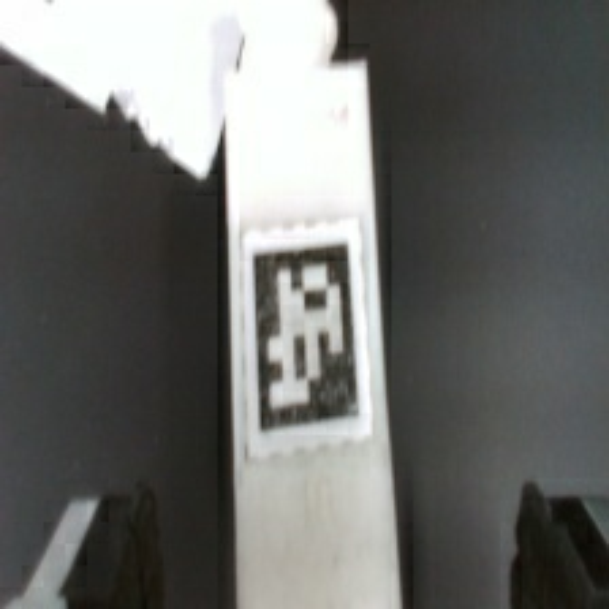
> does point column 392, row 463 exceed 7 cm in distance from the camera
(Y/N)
Y
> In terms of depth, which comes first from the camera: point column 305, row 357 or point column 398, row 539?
Point column 305, row 357
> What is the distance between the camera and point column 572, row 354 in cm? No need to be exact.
12 cm
